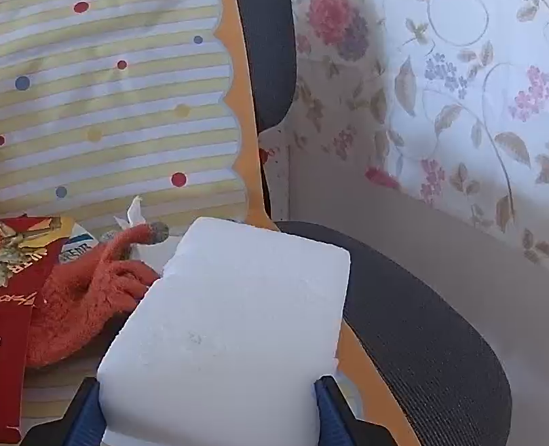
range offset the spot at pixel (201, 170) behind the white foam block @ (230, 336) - 306 mm.
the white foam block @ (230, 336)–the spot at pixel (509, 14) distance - 502 mm.
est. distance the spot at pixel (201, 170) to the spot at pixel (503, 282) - 419 mm.
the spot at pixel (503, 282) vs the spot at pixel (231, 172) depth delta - 72 mm.
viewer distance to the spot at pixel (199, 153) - 423 mm.
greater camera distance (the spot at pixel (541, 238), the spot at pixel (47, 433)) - The spot at pixel (541, 238).
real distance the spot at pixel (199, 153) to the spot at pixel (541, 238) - 421 mm.
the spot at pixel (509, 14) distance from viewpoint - 399 mm.
